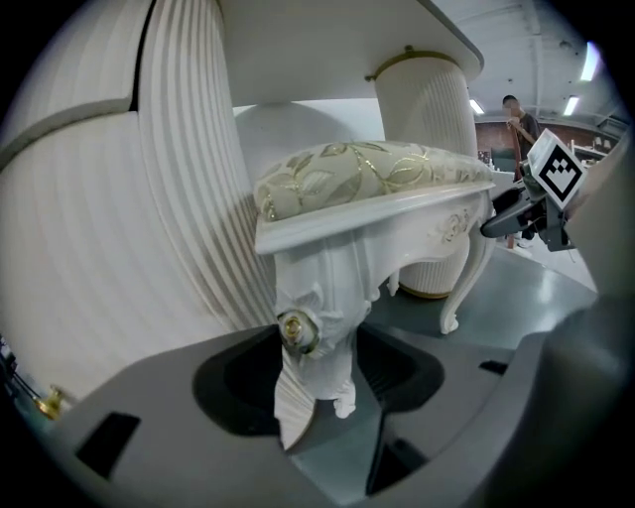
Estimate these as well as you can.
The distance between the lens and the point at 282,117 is 41 cm.
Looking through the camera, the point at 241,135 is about 39 cm away.
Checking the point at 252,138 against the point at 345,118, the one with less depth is the point at 252,138.
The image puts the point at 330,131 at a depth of 50 cm.
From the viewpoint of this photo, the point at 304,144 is 49 cm away.
